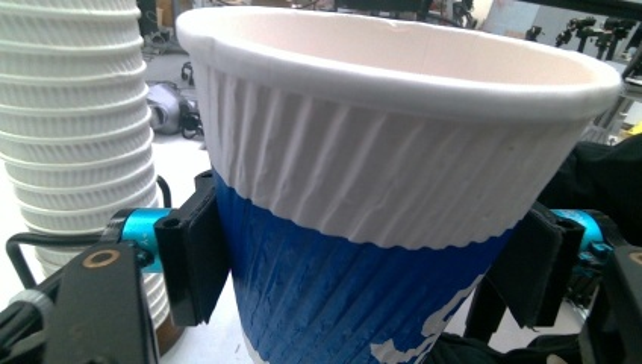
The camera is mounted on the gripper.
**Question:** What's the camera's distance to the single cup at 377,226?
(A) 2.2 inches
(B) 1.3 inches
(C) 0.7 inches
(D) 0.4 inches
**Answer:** A

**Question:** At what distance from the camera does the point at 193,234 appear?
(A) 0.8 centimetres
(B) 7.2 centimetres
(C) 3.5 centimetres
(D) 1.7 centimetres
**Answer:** B

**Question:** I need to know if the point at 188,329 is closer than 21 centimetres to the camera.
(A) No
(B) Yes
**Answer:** A

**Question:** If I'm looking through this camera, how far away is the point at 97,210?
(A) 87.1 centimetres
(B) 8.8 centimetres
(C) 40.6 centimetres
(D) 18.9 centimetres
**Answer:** D

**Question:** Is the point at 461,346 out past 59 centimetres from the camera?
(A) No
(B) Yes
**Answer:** A

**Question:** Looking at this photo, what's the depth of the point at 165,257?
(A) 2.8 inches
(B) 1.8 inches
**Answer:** A

